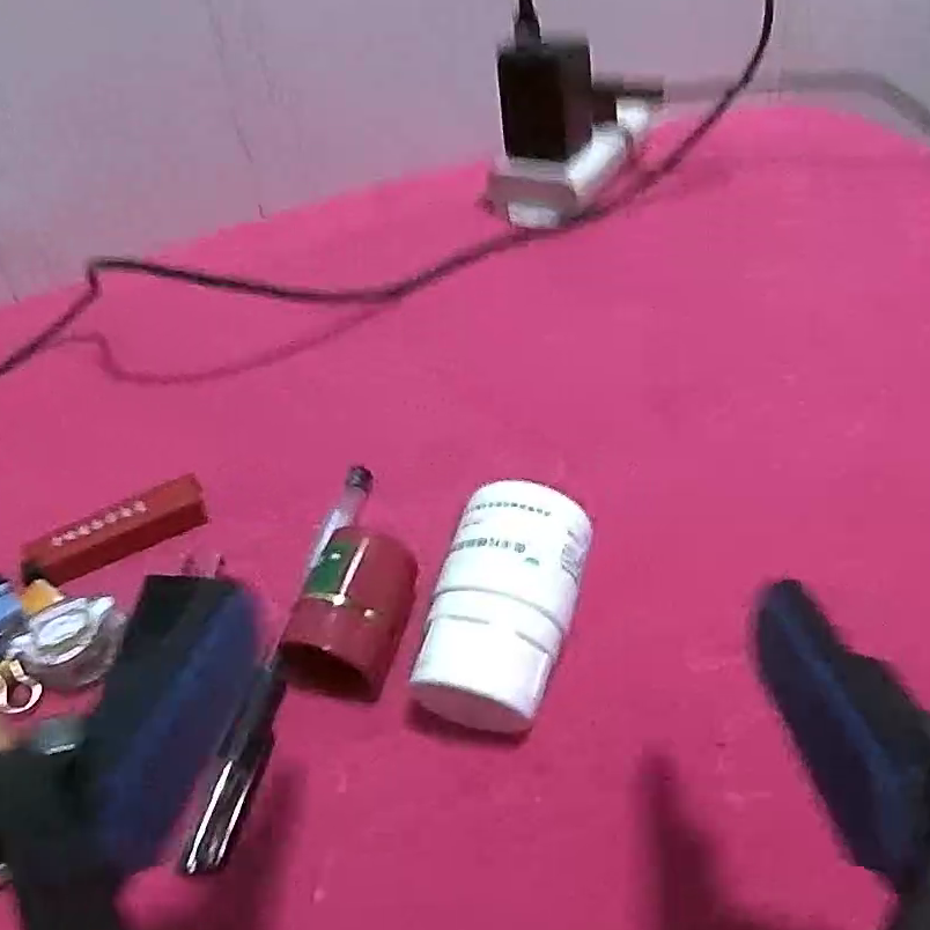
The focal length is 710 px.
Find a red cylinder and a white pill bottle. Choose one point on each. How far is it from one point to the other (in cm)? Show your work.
Red cylinder: pixel (349, 609), depth ~ 17.5 cm
White pill bottle: pixel (508, 602), depth ~ 16.3 cm
Gap across the image ~ 4.1 cm
Depth gap = 17.5 - 16.3 = 1.2 cm
Total distance = sqrt(gap across the image**2 + depth gap**2) = sqrt(4.1**2 + 1.2**2) = 4.3 cm
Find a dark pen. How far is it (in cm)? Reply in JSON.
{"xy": [228, 789], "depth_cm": 15.4}
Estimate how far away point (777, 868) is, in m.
0.130
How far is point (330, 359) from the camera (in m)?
0.308
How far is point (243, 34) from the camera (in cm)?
37.5
